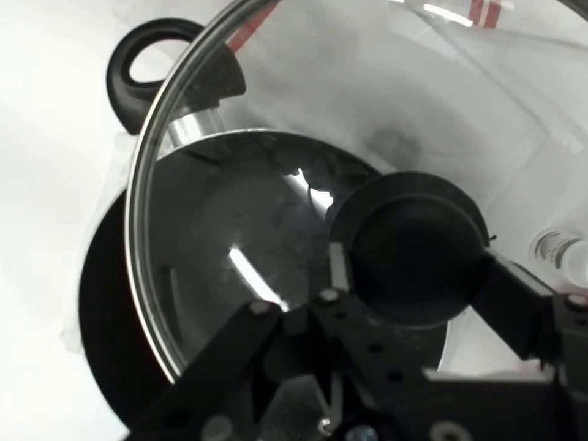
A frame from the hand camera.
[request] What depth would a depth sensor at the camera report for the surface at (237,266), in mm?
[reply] 209
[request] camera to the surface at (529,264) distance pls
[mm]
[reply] 386
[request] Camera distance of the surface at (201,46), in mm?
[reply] 198
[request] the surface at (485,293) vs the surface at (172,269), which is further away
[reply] surface at (172,269)
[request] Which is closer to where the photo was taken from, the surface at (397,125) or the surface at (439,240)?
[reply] surface at (439,240)
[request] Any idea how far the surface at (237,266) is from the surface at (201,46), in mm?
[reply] 98
